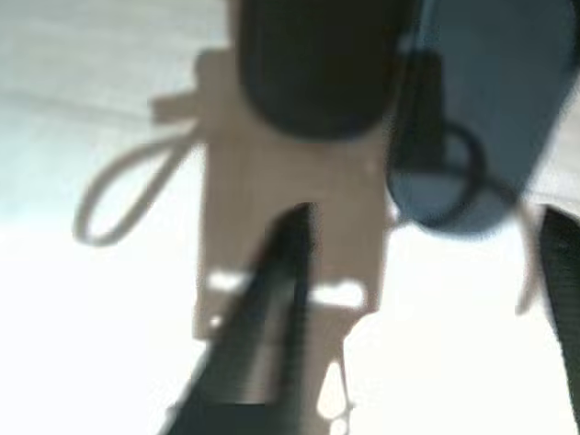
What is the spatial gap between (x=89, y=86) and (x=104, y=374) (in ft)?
0.53

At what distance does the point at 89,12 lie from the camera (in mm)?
306

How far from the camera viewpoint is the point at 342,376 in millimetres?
350

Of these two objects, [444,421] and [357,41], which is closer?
[357,41]

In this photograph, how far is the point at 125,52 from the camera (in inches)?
12.19

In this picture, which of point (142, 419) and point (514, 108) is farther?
point (142, 419)

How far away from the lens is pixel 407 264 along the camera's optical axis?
1.083 ft

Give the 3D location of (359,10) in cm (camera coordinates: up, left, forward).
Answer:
(9.7, -3.3, 27.9)

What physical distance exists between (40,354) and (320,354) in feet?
0.51

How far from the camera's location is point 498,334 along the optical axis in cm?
33.8

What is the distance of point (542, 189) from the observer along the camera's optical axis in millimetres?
315

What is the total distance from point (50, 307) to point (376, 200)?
0.618ft

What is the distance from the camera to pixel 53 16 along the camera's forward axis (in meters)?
0.31

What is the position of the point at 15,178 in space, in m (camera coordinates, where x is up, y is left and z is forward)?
(0.019, 0.138, 0.330)

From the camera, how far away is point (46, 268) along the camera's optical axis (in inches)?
13.45

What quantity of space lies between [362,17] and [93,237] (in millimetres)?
182

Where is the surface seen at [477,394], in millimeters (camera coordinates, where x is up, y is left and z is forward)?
(-110, -115, 349)

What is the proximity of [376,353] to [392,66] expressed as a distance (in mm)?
164

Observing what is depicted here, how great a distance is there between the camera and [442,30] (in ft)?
0.92

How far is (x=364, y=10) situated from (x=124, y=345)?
0.734 feet
